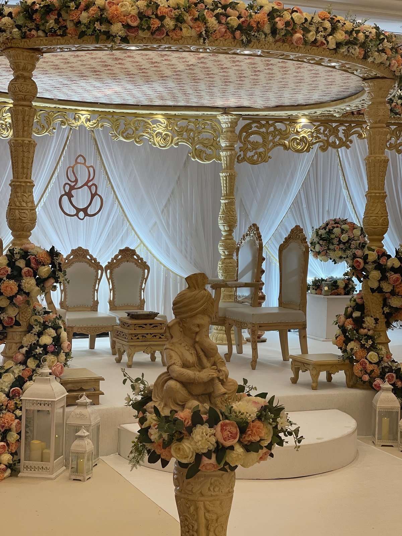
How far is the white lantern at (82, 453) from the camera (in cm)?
645.2
